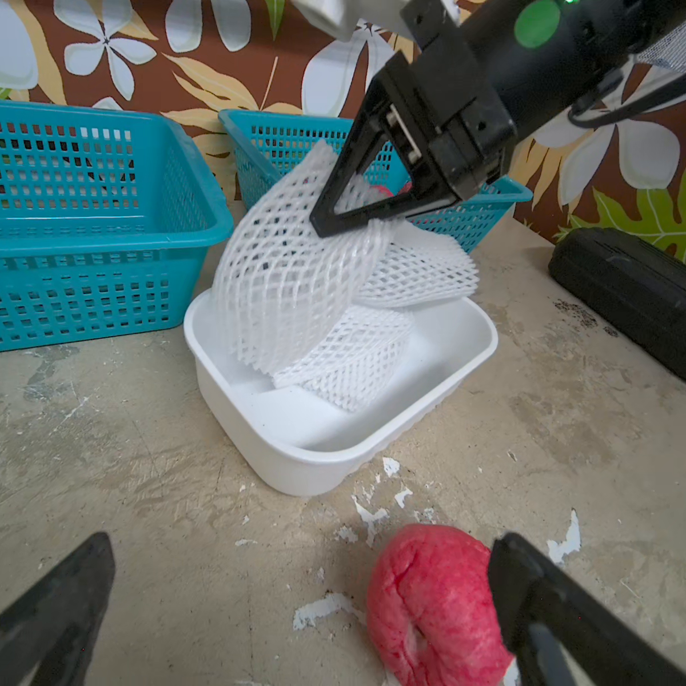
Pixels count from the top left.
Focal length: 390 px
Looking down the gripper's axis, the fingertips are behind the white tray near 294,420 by 18.0 centimeters.
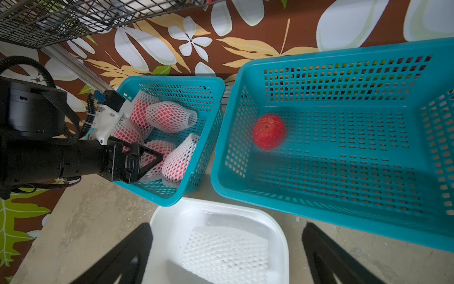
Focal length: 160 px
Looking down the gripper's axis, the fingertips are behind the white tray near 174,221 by 17.2 centimeters.
